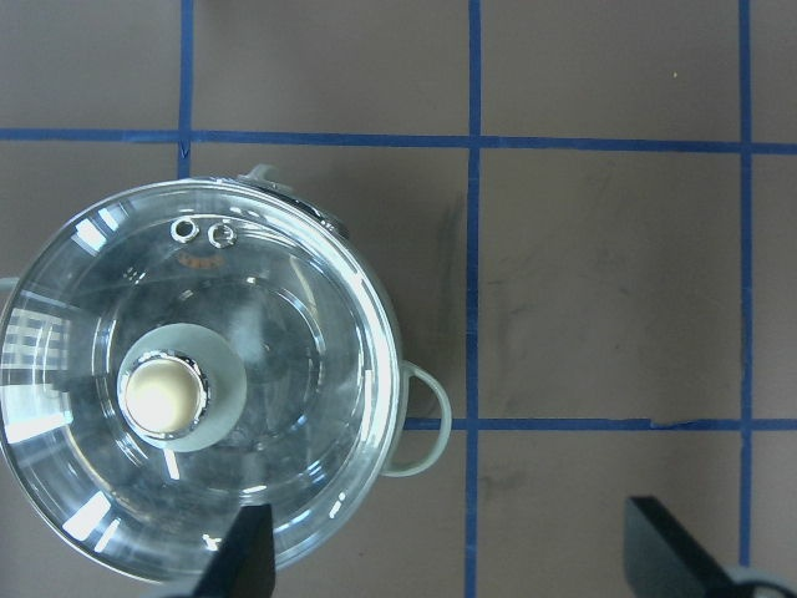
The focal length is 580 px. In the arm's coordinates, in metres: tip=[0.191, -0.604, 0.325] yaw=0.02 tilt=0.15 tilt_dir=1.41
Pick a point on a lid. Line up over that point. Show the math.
Lid: pixel (201, 358)
Where the gripper would land: (407, 391)
Gap right in the image: about -0.111 m
Gap up in the image: about 0.038 m
Image right, in the arm's axes = (cos(yaw), sin(yaw)) = (cos(0.02), sin(0.02)) = (1.000, 0.020)
Image up, in the arm's axes = (-sin(yaw), cos(yaw)) = (-0.020, 1.000)
Move = gap right * image right + gap up * image up = -0.111 * (1.000, 0.020) + 0.038 * (-0.020, 1.000) = (-0.112, 0.036) m
Goal = tip + move = (0.191, -0.604) + (-0.112, 0.036) = (0.079, -0.568) m
Length of the move = sqrt((-0.112)^2 + 0.036^2) = 0.118 m
Lined up already (within 0.02 m)? 0.118 >= 0.02, so no
